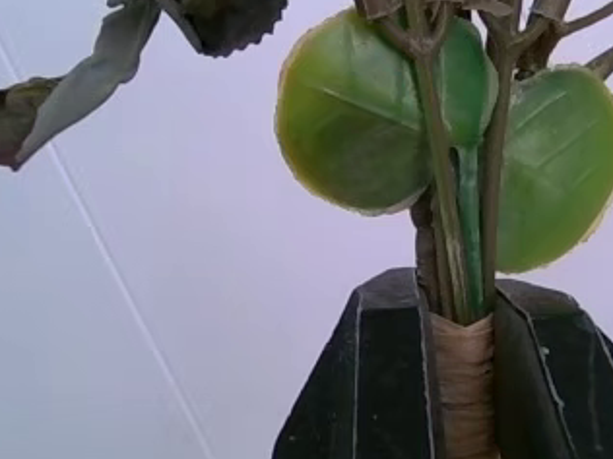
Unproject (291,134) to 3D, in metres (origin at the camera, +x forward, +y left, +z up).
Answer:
(0.099, 0.002, 0.012)

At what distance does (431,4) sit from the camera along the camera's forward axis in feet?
0.302

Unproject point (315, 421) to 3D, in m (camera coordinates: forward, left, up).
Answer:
(0.071, -0.001, -0.018)

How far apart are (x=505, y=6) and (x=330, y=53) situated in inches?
0.87

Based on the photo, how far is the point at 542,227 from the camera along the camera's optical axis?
0.322 ft

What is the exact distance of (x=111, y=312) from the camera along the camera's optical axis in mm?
654

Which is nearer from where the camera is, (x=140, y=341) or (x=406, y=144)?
(x=406, y=144)

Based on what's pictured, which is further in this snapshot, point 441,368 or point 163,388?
point 163,388

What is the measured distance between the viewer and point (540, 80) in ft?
0.315

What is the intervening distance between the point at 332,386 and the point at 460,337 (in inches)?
0.80

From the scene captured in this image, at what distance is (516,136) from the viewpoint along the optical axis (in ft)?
0.313

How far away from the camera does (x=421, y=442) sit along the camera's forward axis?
6.4cm

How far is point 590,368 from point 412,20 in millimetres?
45

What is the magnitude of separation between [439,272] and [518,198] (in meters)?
0.015

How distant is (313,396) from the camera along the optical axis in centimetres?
7.5

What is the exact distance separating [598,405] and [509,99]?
0.041 m

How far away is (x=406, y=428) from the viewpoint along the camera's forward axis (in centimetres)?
6.6

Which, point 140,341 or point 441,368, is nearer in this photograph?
point 441,368

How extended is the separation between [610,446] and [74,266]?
2.067ft

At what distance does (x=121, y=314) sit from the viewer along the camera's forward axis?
652 mm

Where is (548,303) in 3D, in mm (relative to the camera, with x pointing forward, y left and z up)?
(88, -28, -9)
